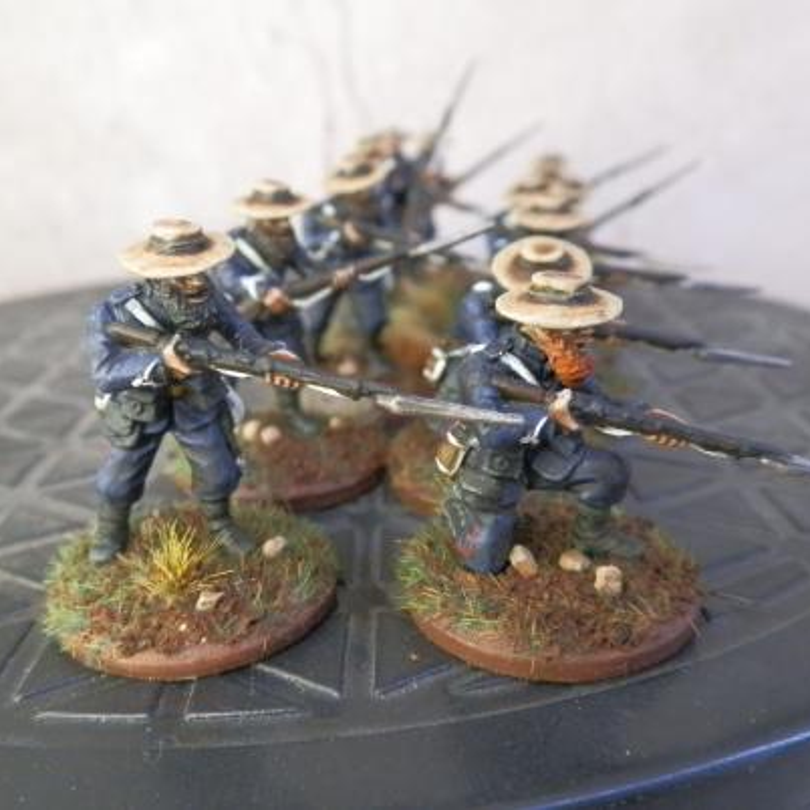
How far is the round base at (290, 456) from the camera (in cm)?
10.5
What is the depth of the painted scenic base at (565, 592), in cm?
7.6
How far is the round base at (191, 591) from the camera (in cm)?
7.9
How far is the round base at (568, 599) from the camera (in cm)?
7.6
